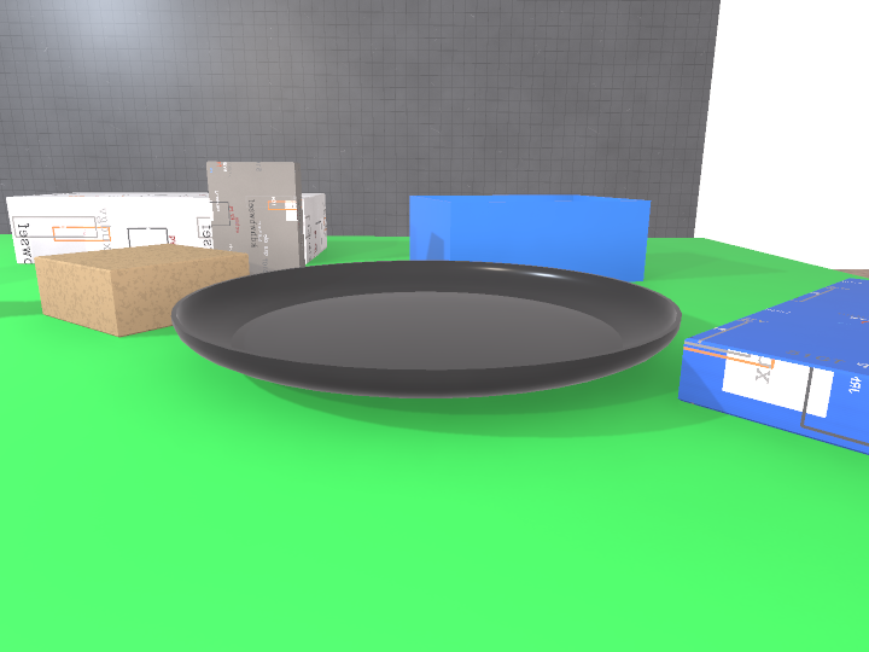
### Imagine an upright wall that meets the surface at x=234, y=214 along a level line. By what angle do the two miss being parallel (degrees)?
Approx. 0 deg.

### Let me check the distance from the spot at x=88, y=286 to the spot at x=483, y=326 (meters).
Approx. 0.19 m.

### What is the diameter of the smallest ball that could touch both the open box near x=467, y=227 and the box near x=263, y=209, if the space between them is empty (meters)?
Approx. 0.09 m.

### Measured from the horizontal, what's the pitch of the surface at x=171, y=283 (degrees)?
Approx. 90 deg.

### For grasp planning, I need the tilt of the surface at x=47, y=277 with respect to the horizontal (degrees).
Approx. 90 deg.

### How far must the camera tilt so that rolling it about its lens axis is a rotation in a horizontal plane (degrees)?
Approx. 76 deg.

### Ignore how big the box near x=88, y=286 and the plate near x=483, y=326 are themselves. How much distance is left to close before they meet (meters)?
Approx. 0.01 m.

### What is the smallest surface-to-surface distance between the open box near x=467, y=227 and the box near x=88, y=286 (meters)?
Approx. 0.12 m.

